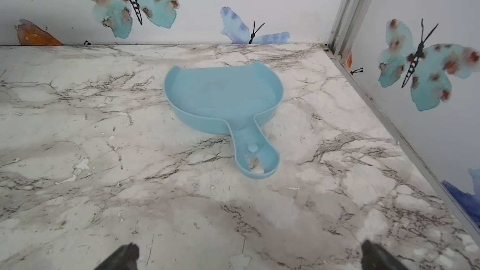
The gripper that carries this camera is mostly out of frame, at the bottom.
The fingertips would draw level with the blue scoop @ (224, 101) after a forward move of 0.202 meters.
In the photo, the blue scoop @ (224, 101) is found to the left of the gripper.
